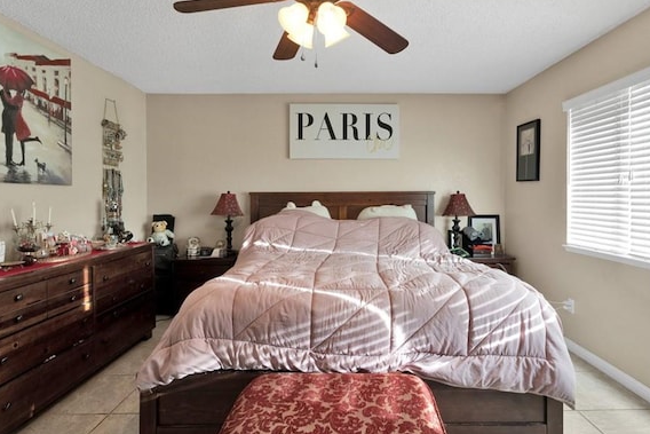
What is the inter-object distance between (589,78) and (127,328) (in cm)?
407

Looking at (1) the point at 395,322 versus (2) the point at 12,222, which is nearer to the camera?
(1) the point at 395,322

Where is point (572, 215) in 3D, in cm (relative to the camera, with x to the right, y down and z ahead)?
(202, -1, 310)

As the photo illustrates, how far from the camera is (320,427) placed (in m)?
1.24

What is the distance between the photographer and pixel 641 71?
2365mm

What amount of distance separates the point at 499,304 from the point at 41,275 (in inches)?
96.7

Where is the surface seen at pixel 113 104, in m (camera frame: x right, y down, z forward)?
(-2.00, -1.06, 3.60)

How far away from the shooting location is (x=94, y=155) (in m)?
3.31

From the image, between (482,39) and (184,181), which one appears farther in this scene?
(184,181)

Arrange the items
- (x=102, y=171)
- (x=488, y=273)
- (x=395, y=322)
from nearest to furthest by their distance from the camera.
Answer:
(x=395, y=322), (x=488, y=273), (x=102, y=171)

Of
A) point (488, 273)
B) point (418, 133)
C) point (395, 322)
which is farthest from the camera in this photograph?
point (418, 133)

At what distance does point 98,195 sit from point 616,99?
4.13 m

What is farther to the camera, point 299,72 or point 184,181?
point 184,181

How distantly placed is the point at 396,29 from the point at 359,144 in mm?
1604

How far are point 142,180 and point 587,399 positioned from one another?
14.2ft

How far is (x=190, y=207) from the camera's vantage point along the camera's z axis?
424 centimetres

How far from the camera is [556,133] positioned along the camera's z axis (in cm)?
331

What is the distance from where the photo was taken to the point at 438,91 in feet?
13.4

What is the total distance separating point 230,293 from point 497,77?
323 centimetres

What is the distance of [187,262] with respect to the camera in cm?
385

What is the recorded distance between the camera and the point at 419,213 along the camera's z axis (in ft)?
13.6

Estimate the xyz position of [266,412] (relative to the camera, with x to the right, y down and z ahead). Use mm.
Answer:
(-207, 687, 1317)

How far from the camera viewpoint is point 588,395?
93.0 inches
